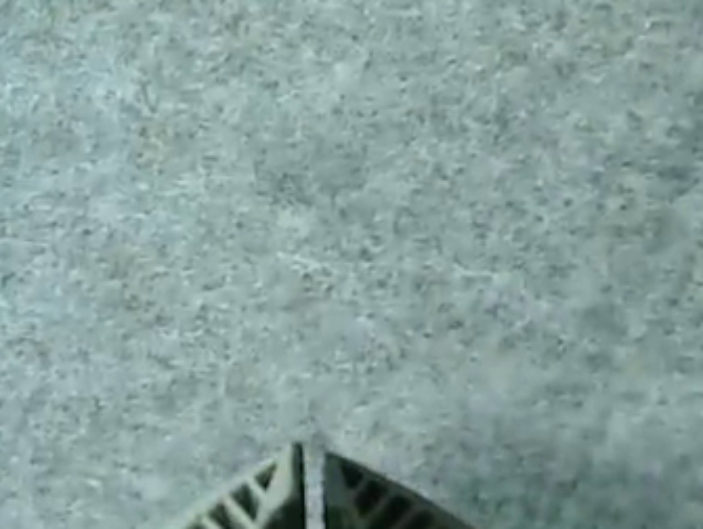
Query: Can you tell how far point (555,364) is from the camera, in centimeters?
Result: 15.9 cm.
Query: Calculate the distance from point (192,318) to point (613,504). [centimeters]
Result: 8.2 cm.
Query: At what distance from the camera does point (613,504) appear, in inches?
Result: 5.9 in.
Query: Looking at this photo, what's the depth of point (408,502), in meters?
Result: 0.118 m.
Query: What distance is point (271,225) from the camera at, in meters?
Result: 0.180 m.
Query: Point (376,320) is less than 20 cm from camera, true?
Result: Yes.
